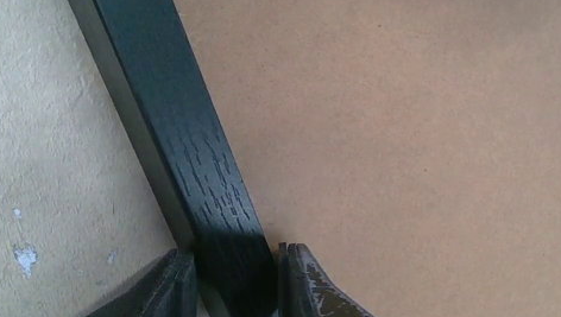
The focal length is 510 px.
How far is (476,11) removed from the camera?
0.612 feet

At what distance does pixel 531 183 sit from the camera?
8.35 inches

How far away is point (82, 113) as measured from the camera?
0.138m

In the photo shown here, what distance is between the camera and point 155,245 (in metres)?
0.151

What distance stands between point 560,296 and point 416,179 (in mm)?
110

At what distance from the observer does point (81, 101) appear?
138 mm

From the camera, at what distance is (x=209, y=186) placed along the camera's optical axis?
13.3cm

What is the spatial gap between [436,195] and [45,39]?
0.136 metres

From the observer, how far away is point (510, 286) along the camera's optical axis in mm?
211

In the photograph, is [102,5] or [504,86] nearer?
[102,5]

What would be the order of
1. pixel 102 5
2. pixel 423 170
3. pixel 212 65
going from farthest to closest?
1. pixel 423 170
2. pixel 212 65
3. pixel 102 5

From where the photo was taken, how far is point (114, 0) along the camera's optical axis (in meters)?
0.117

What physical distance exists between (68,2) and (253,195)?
0.236 ft

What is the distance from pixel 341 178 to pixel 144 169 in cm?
6.0

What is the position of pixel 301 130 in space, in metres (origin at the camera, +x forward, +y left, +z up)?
(0.152, -0.006, 0.008)

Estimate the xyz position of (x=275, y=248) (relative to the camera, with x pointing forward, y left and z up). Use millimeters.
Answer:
(151, 2, -27)

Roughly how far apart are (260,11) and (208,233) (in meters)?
0.063

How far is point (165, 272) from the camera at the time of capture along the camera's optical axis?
116 millimetres

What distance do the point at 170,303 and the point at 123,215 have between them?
5.4cm

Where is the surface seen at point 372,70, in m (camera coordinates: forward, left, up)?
(0.164, -0.029, 0.028)

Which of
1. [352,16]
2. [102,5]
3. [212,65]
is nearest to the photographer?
[102,5]

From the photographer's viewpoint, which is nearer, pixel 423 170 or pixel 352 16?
pixel 352 16

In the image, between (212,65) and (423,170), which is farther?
(423,170)
